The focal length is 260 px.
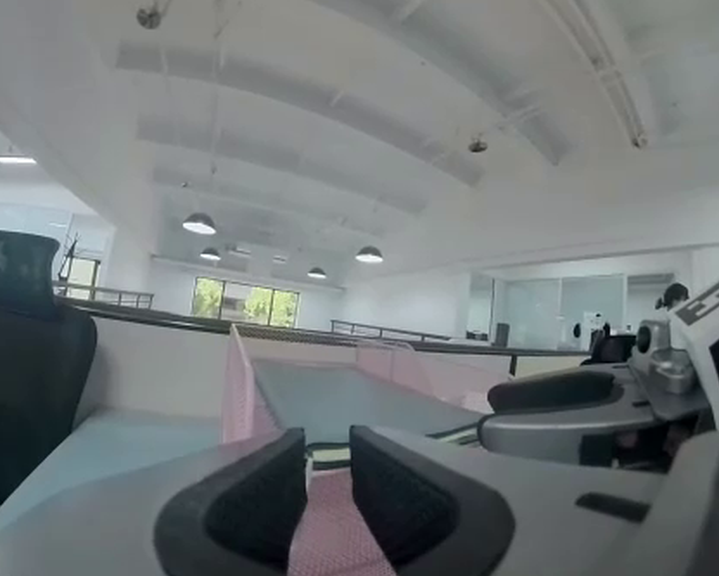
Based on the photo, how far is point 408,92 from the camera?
8.561 ft

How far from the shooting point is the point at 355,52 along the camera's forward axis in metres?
2.148

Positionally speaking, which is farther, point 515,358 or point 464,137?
point 464,137

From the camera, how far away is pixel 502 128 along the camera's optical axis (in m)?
2.844

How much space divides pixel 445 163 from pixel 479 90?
52.67 inches

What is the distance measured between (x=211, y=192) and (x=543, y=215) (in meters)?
5.489

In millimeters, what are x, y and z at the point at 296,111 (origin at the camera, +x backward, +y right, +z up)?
(-2912, -748, 2256)

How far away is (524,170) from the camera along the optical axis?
349.6 centimetres

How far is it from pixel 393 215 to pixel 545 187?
2.639 meters

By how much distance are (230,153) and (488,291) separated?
5.456 meters

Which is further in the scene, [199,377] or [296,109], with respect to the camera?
[296,109]

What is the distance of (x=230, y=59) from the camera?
2.129m

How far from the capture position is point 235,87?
7.885 feet

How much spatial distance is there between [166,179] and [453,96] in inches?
181.32

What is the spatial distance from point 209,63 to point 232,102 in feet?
1.992

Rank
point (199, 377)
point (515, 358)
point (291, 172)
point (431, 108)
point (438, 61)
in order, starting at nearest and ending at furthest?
point (199, 377) < point (515, 358) < point (438, 61) < point (431, 108) < point (291, 172)

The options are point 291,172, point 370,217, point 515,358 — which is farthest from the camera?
point 370,217

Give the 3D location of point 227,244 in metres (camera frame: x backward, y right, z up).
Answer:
(-5.368, -2.937, 0.992)

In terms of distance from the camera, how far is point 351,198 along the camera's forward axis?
4.538 m

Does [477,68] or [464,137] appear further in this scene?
[464,137]

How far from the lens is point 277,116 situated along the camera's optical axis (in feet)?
9.762

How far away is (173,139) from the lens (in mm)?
2991

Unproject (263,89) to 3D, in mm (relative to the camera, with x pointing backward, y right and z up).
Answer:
(-2491, -1045, 2327)
